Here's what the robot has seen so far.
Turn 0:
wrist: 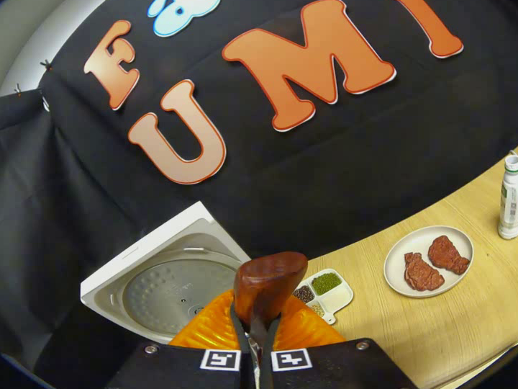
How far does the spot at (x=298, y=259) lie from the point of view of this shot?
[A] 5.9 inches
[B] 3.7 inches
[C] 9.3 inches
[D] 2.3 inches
B
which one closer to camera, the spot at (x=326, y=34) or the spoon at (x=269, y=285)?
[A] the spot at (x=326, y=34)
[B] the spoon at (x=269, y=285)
B
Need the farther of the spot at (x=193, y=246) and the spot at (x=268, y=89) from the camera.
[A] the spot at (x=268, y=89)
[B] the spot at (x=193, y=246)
A
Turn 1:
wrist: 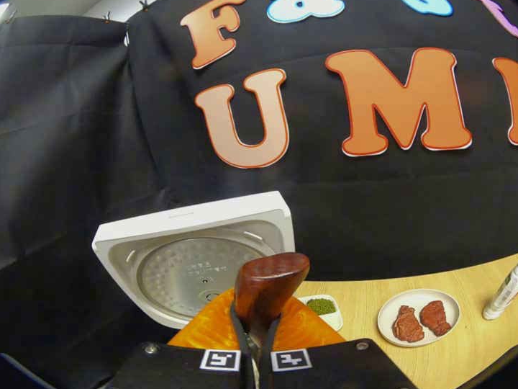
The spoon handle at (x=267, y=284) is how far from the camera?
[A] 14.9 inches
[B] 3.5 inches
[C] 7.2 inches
B
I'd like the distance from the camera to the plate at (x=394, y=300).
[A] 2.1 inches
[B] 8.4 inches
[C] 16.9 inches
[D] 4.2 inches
C
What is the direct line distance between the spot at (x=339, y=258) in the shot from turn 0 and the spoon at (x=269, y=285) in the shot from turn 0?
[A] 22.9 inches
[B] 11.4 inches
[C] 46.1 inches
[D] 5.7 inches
A
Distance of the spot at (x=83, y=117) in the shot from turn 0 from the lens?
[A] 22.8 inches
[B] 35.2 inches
A
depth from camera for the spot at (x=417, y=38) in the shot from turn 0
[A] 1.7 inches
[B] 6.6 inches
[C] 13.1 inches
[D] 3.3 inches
C
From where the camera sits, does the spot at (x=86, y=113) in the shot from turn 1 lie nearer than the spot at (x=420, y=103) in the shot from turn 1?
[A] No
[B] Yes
A
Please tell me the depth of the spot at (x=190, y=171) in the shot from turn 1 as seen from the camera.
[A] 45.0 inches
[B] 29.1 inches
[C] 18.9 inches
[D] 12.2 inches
B
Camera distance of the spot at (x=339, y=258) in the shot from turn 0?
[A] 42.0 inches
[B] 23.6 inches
B
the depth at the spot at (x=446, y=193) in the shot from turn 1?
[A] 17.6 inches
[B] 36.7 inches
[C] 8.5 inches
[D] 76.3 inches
A
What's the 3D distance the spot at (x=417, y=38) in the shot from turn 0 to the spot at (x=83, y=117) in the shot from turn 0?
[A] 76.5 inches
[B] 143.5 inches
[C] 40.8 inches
C
